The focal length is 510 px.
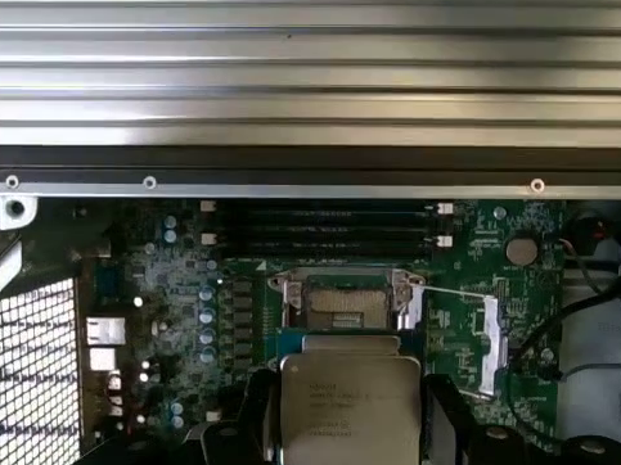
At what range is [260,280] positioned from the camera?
1.097ft

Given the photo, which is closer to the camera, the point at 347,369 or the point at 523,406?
the point at 347,369

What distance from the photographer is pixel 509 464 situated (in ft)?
0.31

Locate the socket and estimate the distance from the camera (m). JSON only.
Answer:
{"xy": [346, 308], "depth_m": 0.330}

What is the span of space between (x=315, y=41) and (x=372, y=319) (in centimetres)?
19.3

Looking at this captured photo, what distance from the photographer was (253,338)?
0.34 metres

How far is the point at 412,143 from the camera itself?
353mm

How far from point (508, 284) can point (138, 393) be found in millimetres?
258

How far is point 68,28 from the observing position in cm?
34.5

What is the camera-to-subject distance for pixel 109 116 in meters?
0.35

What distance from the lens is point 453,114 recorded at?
352 mm

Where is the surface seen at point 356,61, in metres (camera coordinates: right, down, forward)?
(0.032, -0.118, 0.351)

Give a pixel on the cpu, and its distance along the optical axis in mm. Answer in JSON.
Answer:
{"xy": [349, 428], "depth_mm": 143}

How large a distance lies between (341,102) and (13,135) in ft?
0.74

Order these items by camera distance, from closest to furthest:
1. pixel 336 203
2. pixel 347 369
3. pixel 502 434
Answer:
pixel 502 434
pixel 347 369
pixel 336 203

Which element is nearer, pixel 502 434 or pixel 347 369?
pixel 502 434

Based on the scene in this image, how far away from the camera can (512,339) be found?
1.101 ft

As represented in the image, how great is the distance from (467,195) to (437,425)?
0.08m

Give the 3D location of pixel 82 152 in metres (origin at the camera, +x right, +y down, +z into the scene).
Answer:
(-0.081, -0.029, 0.181)
